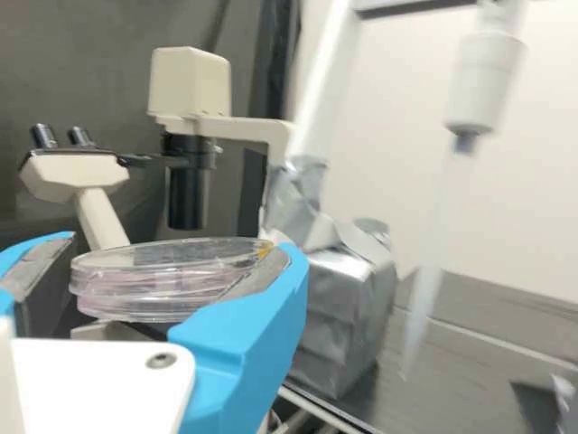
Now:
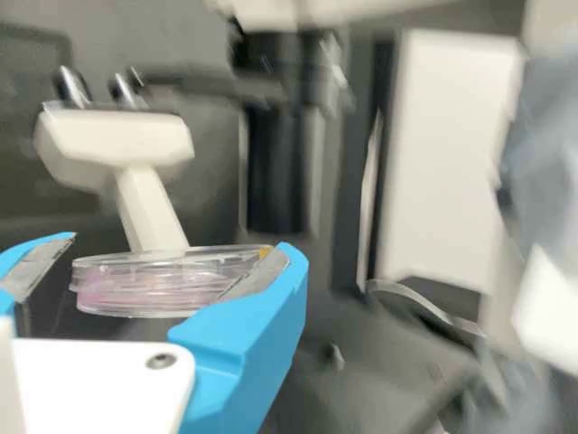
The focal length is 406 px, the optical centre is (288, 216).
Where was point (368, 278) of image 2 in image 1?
hidden
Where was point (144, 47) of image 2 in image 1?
[85, 94]
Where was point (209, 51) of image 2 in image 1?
[135, 96]
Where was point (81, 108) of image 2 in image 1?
[55, 151]
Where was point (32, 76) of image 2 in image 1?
[2, 117]
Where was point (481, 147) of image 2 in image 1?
[343, 170]
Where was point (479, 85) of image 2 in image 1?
[341, 124]
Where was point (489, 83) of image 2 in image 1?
[347, 124]
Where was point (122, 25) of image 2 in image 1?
[69, 79]
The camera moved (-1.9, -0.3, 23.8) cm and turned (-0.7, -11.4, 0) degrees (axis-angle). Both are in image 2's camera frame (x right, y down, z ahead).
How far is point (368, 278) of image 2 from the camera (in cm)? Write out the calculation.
In image 1: hidden, so can't triangulate
Depth ≈ 100.2 cm
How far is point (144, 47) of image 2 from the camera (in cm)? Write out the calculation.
In image 1: (85, 94)
Lens distortion: small
Without the rotation = (85, 94) rotated by (0.7, 11.4, 0) degrees = (177, 98)
Parallax in y = 98 - 47 = 51 px
Pixels from centre = 98 - 216 = -118 px
Depth = (focal length · move down - pixels from centre · move ahead) / parallax = (406 · (-0.3) - (-118) · 23.8) / 51 = (-121.8 - (-2808.4)) / 51 = 2686.6 / 51 = 52.7 cm
